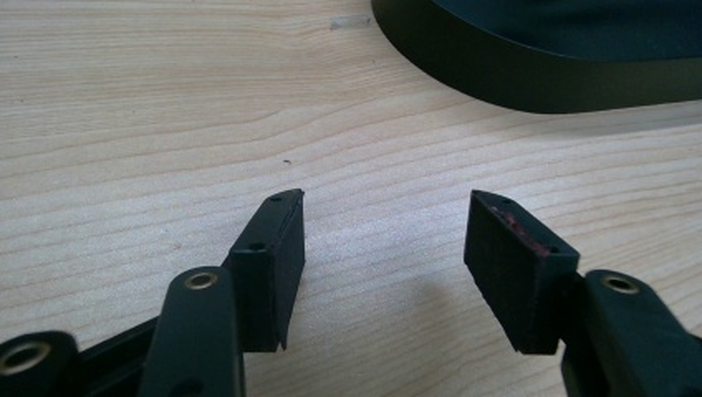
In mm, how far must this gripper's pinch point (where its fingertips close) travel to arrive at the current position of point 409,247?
16

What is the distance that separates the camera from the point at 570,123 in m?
0.16

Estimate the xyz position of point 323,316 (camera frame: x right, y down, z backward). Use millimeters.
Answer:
(-8, 35, -106)

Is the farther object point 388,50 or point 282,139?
point 388,50

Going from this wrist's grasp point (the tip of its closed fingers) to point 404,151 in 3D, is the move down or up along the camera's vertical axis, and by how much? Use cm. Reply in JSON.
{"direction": "up", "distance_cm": 2.6}

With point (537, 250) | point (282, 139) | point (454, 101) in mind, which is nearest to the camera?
point (537, 250)

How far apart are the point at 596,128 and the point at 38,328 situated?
21.9 cm

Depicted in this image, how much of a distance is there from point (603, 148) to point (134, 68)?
20.4cm

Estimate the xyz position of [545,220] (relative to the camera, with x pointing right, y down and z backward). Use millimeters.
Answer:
(73, 8, -134)

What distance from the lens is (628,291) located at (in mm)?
62

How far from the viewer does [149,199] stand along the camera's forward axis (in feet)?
0.39

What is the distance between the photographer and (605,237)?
0.440 ft

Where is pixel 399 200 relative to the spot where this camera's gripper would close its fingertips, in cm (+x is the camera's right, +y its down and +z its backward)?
(0.8, -0.7, -1.7)

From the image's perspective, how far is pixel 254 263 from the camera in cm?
6.9

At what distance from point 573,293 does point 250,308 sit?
0.06 m

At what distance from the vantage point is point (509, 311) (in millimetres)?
79

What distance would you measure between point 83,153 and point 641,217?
210mm

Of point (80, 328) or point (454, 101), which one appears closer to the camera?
point (80, 328)

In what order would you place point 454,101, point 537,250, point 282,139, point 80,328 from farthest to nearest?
point 454,101 > point 282,139 > point 80,328 > point 537,250

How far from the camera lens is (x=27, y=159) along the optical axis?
12.0 centimetres

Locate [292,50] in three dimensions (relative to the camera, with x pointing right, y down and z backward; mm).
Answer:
(-27, -69, -166)

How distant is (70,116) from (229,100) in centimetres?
5.7

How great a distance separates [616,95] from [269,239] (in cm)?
17.2

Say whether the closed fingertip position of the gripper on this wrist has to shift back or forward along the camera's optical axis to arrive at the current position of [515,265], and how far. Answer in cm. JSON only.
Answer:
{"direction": "back", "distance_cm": 3.8}

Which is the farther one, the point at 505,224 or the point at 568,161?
the point at 568,161

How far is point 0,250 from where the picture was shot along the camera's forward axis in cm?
10.4

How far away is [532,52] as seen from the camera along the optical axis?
13.8cm
